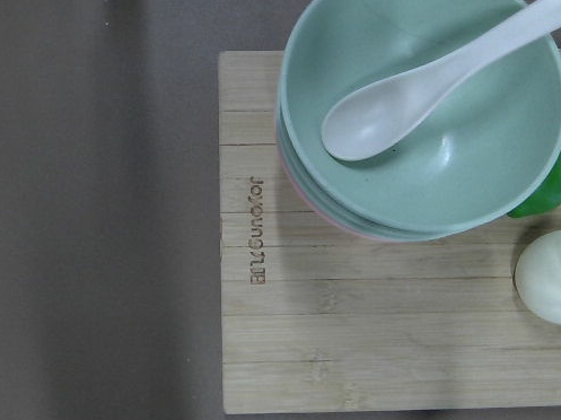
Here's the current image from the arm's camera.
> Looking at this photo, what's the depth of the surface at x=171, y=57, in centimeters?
35.8 cm
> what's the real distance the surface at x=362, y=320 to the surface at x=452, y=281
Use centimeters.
6.5 cm
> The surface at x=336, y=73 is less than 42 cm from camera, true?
Yes
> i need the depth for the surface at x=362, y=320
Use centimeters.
34.3 cm
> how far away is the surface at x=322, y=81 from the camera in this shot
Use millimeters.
286 mm
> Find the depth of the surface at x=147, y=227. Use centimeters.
34.8 cm
